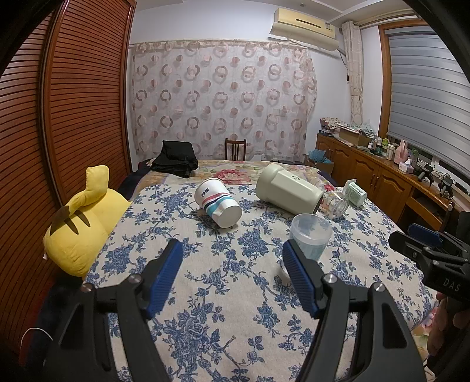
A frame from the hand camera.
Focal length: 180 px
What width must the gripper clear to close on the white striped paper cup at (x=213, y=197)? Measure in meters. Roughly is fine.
Probably around 0.06 m.
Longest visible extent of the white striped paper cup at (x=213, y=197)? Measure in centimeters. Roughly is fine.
Around 10 cm, longest side.
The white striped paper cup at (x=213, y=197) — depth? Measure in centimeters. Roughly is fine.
34 cm or so.
